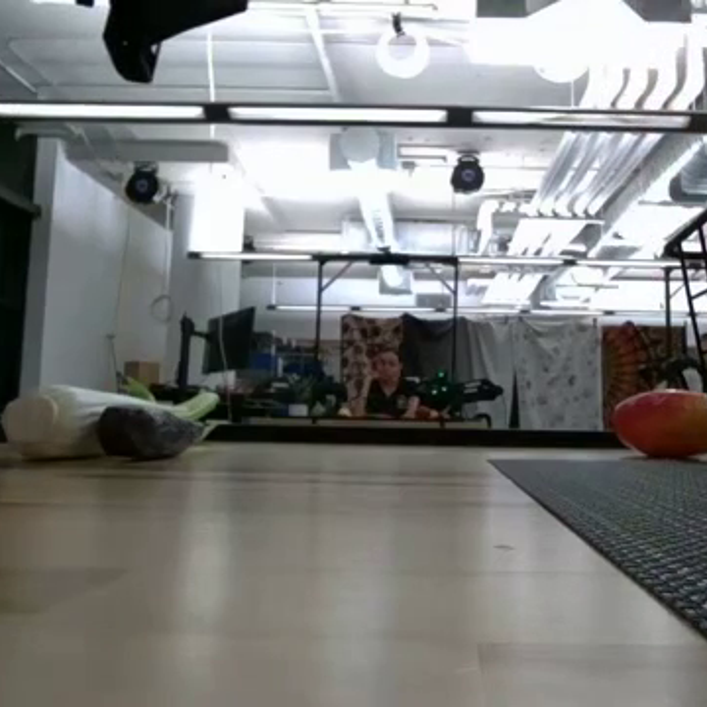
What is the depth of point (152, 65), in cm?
49.0
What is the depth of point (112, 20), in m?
0.458
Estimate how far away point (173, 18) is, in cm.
43.9
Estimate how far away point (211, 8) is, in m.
0.443
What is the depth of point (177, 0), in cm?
44.3
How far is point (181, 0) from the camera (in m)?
0.443
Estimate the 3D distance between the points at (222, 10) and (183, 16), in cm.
2.7
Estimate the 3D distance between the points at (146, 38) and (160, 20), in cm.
1.7
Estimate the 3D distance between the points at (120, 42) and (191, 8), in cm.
5.9
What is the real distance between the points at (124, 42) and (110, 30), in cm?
1.3
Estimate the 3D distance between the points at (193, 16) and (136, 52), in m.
0.053
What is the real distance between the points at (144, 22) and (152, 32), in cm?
0.7
